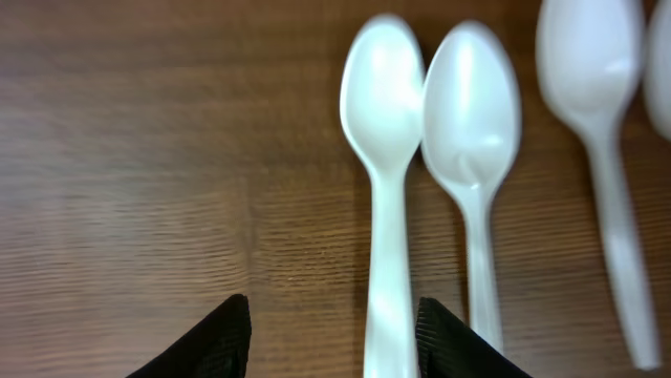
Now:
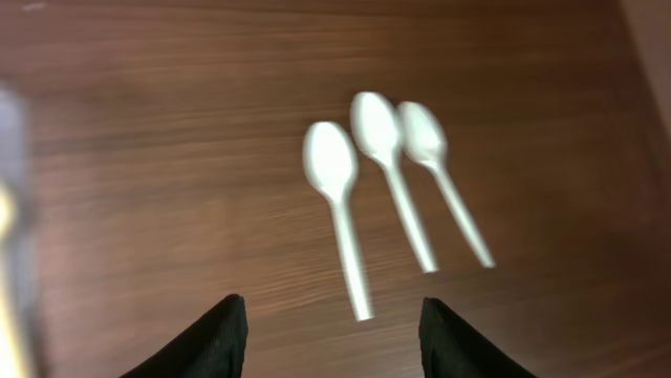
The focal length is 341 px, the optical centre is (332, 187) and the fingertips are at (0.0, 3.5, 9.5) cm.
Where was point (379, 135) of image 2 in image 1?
[586, 70]
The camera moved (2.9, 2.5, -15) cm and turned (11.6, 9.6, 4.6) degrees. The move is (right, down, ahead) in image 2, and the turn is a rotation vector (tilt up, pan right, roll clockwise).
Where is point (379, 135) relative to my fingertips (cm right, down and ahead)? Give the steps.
In image 1: (586, 70)
Lens distortion: small
Corrected for the turn = (586, 70) rotated by (-11.6, -9.6, -4.6) degrees = (491, 136)
Shift in x = 491 - 379 = 112 px
Pixels from centre = 491 - 332 = 159 px
Depth = (focal length * move right - pixels from centre * move ahead) / shift = (341 * 2.9 - 159 * (-15)) / 112 = (988.9 - (-2385)) / 112 = 3373.9 / 112 = 30.1 cm
Right of the camera = (x - centre x) * depth / focal length = (379 - 332) * 30.1 / 341 = 4.1 cm
Down from the camera = (y - centre y) * depth / focal length = (135 - 187) * 30.1 / 341 = -4.6 cm
Offset = (right, down, depth) - fingertips = (4.1, -4.6, 30.1) - (0.0, 3.5, 9.5) = (4.1, -8.1, 20.6) cm
Between the fingers? no
